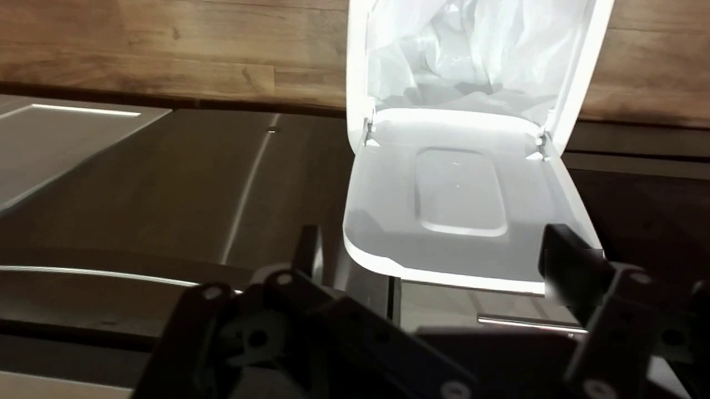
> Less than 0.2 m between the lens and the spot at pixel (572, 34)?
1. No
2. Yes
1
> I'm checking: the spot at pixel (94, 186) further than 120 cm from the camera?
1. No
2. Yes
1
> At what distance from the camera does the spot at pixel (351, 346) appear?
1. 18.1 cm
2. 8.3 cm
2
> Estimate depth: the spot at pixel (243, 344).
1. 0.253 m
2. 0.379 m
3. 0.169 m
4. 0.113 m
4
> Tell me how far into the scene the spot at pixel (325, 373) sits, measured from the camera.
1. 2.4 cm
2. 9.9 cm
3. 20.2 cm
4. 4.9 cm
2
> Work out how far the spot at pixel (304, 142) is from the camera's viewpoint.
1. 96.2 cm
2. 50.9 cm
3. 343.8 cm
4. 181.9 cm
1
